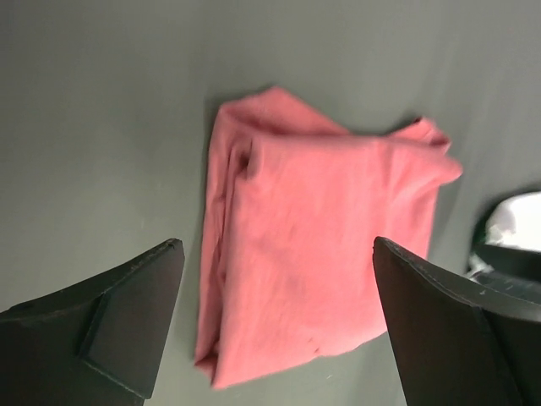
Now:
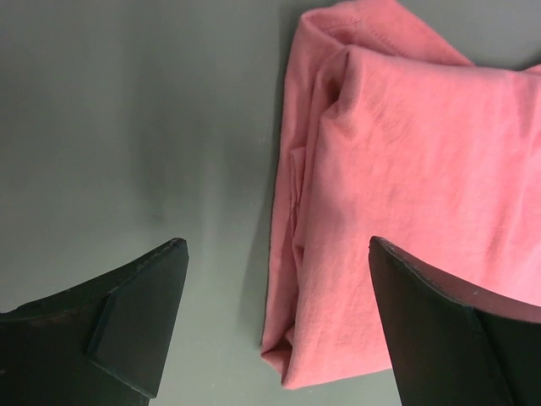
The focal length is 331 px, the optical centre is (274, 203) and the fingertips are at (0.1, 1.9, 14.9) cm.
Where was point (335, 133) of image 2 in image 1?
[246, 191]
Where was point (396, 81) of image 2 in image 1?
[288, 154]
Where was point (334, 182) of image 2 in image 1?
[247, 225]
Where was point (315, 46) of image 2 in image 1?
[230, 130]
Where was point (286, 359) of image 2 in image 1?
[214, 365]
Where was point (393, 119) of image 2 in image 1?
[288, 180]
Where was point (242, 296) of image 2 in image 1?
[177, 317]
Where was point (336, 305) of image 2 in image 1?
[252, 318]
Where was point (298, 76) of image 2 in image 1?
[218, 149]
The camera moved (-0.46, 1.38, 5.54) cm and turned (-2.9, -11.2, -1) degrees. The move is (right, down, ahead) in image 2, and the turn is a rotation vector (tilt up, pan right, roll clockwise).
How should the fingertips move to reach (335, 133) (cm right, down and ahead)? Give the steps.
Same point in image 1: (246, 191)
Lens distortion: small
With the camera's turn undone = (246, 191) rotated by (2.9, 11.2, 1) degrees = (311, 174)
Parallax in y = 174 - 133 = 41 px
Pixels from centre = 174 - 203 = -29 px
Depth = (focal length * move down - pixels from centre * move ahead) / parallax = (331 * 1.38 - (-29) * 5.54) / 41 = (456.78 - (-160.66)) / 41 = 617.44 / 41 = 15.1 cm
Right of the camera = (x - centre x) * depth / focal length = (335 - 274) * 15.1 / 331 = 2.8 cm
Down from the camera = (y - centre y) * depth / focal length = (133 - 203) * 15.1 / 331 = -3.2 cm
Offset = (right, down, depth) - fingertips = (2.8, -3.2, 15.1) - (0.1, 1.9, 14.9) = (2.7, -5.1, 0.2) cm
Between the fingers? no
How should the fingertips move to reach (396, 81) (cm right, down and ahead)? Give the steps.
Same point in image 1: (288, 154)
Lens distortion: small
With the camera's turn undone = (288, 154) rotated by (2.9, 11.2, 1) degrees = (356, 136)
Parallax in y = 136 - 81 = 55 px
Pixels from centre = 136 - 203 = -67 px
Depth = (focal length * move down - pixels from centre * move ahead) / parallax = (331 * 1.38 - (-67) * 5.54) / 55 = (456.78 - (-371.18)) / 55 = 827.96 / 55 = 15.1 cm
Right of the camera = (x - centre x) * depth / focal length = (396 - 274) * 15.1 / 331 = 5.6 cm
Down from the camera = (y - centre y) * depth / focal length = (81 - 203) * 15.1 / 331 = -5.6 cm
Offset = (right, down, depth) - fingertips = (5.6, -5.6, 15.1) - (0.1, 1.9, 14.9) = (5.5, -7.5, 0.2) cm
Between the fingers? no
